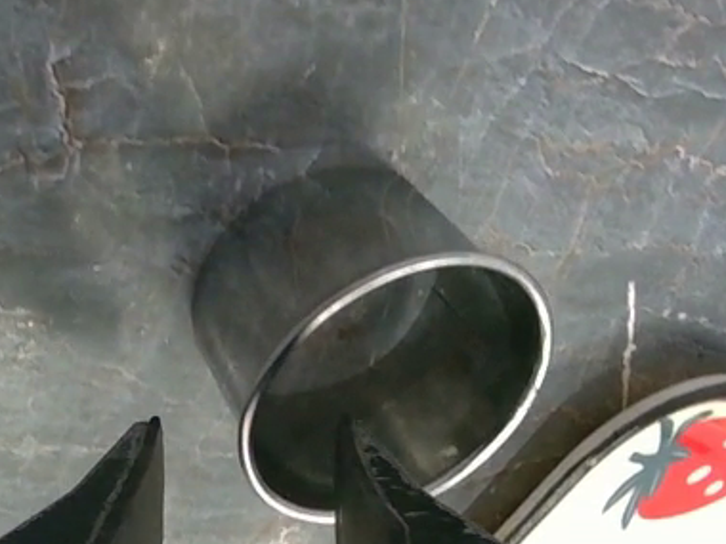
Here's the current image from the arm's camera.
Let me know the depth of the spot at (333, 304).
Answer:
roughly 4.9 inches
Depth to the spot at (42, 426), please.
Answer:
roughly 6.1 inches
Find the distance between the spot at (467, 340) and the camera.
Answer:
roughly 6.7 inches
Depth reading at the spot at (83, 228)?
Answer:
roughly 5.4 inches
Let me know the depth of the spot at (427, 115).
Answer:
roughly 6.2 inches
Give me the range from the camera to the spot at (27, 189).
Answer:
roughly 5.1 inches
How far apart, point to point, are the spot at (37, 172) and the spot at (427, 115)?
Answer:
roughly 2.8 inches
